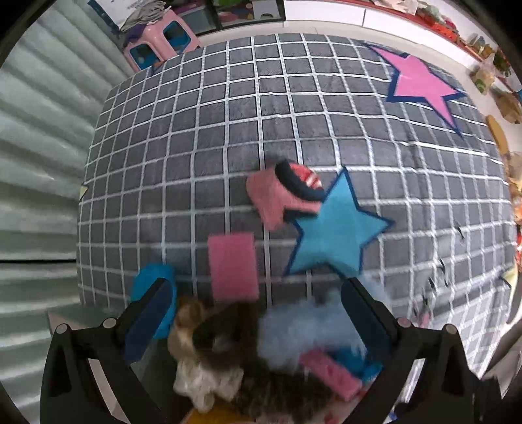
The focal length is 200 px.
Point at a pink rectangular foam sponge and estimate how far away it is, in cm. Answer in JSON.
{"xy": [231, 252], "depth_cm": 19.2}
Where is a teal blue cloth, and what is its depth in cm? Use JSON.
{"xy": [153, 271], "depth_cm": 16.7}
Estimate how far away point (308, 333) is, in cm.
15.0
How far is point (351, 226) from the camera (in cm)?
19.6
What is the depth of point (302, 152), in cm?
21.2
